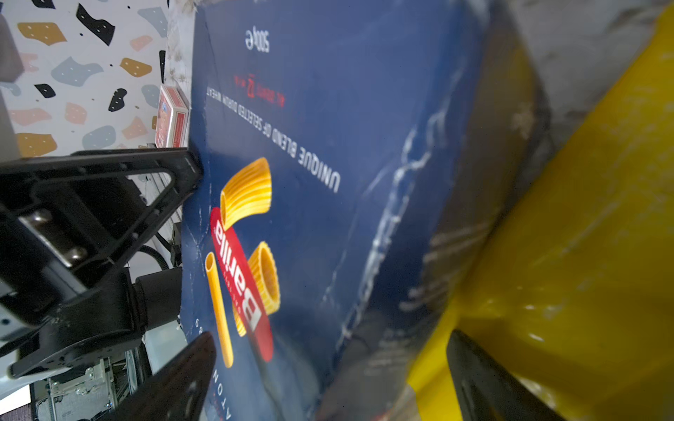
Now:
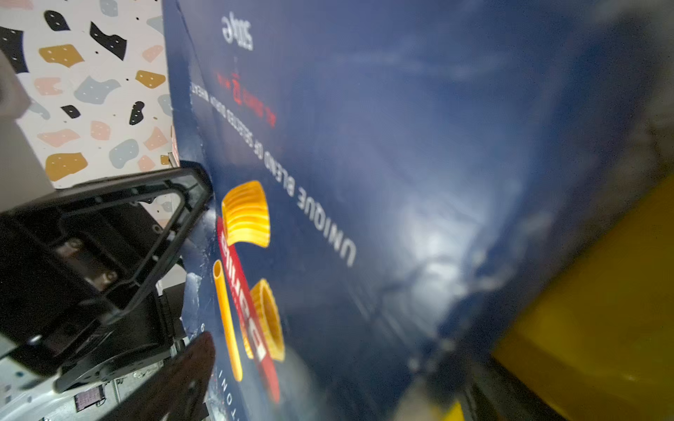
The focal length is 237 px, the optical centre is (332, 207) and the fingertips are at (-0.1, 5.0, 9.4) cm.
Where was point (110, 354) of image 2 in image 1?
[77, 338]
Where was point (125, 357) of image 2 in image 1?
[94, 342]
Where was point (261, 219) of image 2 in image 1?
[263, 189]
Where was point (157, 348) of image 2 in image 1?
[129, 335]
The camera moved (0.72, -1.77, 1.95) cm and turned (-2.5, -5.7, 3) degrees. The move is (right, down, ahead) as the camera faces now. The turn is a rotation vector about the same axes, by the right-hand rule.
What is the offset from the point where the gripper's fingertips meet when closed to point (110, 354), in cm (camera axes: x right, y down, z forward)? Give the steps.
Same point in image 1: (77, 338)
Lens distortion: small
With the camera's turn undone = (77, 338) rotated by (2.5, 5.7, -3) degrees = (134, 325)
Shift in y = 325 − 354 = -29 px
Pixels from centre = 325 − 207 = 118 px
Depth = (focal length × move down − pixels from centre × move ahead) / shift = (237 × (-1.77) − 118 × 1.95) / (-29) = (-419.49 − 230.1) / (-29) = -649.59 / (-29) = 22.4 cm
Right of the camera ≈ -21.0 cm
Down from the camera ≈ 13.1 cm
Offset = (right, down, depth) − fingertips = (-21.0, 13.1, 22.4) − (-0.1, 5.0, 9.4) = (-20.9, 8.1, 13.0) cm
If I closed now, would that point be between the fingertips? no
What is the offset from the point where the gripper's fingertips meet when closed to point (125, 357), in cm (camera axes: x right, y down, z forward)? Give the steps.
Same point in image 1: (94, 342)
Lens distortion: small
With the camera's turn undone = (94, 342) rotated by (2.5, 5.7, -3) degrees = (148, 328)
Shift in y = 328 − 357 = -29 px
Pixels from centre = 328 − 207 = 121 px
Depth = (focal length × move down − pixels from centre × move ahead) / shift = (237 × (-1.77) − 121 × 1.95) / (-29) = (-419.49 − 235.95) / (-29) = -655.44 / (-29) = 22.6 cm
Right of the camera ≈ -19.8 cm
Down from the camera ≈ 13.4 cm
Offset = (right, down, depth) − fingertips = (-19.8, 13.4, 22.6) − (-0.1, 5.0, 9.4) = (-19.7, 8.4, 13.2) cm
If I closed now, would that point be between the fingertips? no
